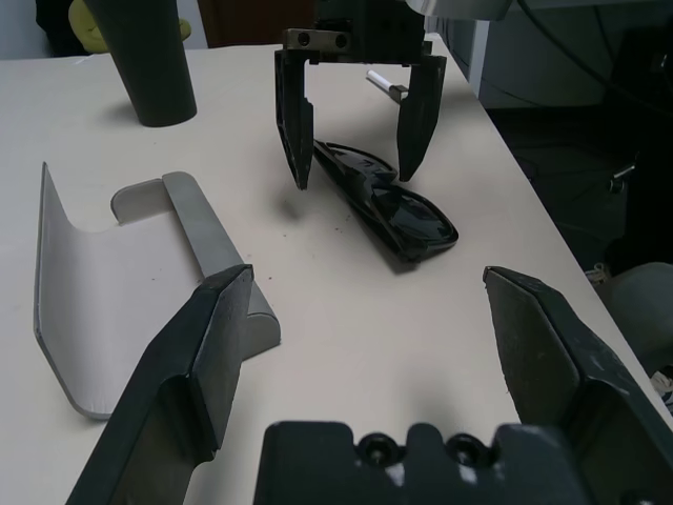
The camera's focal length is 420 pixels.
nearer the camera? the point at column 582, row 235 or the point at column 278, row 86 -> Going with the point at column 278, row 86.
In this picture, how far from the camera is the black sunglasses at column 383, row 203? Round it. -> The camera is 25 cm from the black sunglasses at column 383, row 203.
Say the depth of the point at column 48, row 198. Round it. -> The depth is 22 cm.
farther from camera: the point at column 94, row 421 than the point at column 567, row 79? Answer yes or no. -> no
Please compute the straight-line distance between the black sunglasses at column 383, row 203 and the point at column 94, row 421. Round it. -> Around 18 cm, point to point.
Tell me which of the point at column 578, row 98 and the point at column 226, row 27 sits nearer to the lens. -> That would be the point at column 226, row 27.
Please estimate how far the point at column 226, row 27 lies from the point at column 278, row 86. Round it. -> They're about 94 cm apart.
